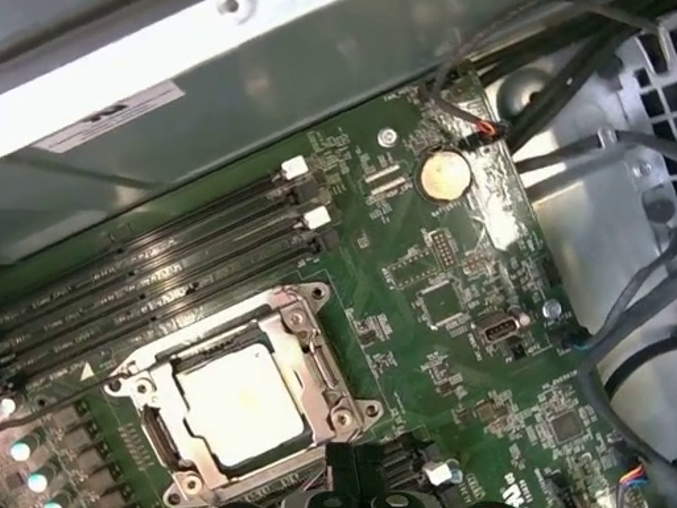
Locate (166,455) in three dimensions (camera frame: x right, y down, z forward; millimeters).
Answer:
(-72, 84, 214)

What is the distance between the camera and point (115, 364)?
215mm

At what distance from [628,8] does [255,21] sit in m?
0.208

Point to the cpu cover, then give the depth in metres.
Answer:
(326, 362), 0.215 metres

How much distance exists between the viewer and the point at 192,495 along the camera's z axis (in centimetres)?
21.7

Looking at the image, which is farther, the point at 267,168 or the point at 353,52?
the point at 267,168

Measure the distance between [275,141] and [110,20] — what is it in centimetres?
15.0

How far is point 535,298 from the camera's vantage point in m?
0.225

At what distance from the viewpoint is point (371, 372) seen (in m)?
0.223

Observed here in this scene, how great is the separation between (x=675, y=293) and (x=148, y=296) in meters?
0.189

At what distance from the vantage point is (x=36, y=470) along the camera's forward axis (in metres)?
0.210

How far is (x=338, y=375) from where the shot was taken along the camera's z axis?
21.6 cm

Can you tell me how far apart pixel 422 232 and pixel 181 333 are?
0.356 ft

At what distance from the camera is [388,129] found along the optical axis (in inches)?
8.38

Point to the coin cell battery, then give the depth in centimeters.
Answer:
(442, 176), 21.2 centimeters

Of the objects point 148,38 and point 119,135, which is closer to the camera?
point 148,38

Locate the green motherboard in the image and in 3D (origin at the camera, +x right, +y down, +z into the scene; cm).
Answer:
(429, 246), at (3.8, -0.3, 22.0)

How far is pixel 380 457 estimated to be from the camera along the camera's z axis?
0.144 meters

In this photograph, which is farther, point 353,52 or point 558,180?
point 558,180

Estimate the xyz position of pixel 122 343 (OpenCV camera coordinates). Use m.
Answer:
(-0.090, 0.037, 0.214)
